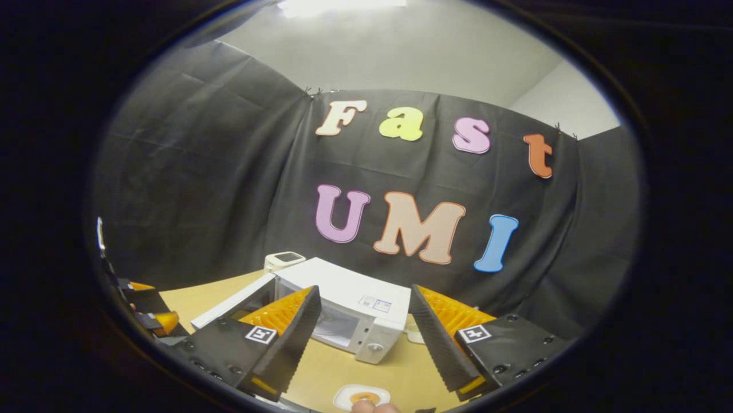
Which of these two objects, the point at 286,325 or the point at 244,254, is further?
the point at 244,254

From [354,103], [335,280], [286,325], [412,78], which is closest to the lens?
[286,325]

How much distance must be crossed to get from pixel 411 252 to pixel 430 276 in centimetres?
16.8

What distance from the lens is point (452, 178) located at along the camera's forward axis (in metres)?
0.767

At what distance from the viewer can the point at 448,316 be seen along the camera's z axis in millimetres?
90

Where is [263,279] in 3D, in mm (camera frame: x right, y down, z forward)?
(-280, 209, 404)

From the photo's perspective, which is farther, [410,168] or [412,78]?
[412,78]

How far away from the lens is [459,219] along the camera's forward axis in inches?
29.48

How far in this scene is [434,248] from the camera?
2.550 feet

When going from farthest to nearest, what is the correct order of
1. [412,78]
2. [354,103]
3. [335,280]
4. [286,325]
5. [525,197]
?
[412,78] → [354,103] → [525,197] → [335,280] → [286,325]

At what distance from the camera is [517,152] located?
652mm

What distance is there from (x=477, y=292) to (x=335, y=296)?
2.323ft

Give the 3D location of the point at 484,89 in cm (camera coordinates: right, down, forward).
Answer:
(108.8, -128.0, 110.1)

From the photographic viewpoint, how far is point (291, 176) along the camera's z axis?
96.4 centimetres

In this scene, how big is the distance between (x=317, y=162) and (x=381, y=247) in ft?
1.965

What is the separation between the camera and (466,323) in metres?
0.078

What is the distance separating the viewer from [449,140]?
0.778 m

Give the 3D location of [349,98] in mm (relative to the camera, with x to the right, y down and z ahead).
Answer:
(-114, -768, 925)

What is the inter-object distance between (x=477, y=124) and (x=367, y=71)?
1331mm

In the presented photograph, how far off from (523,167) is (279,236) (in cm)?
137.2

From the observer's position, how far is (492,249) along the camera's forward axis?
0.695 m

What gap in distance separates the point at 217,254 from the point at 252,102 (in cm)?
102.8
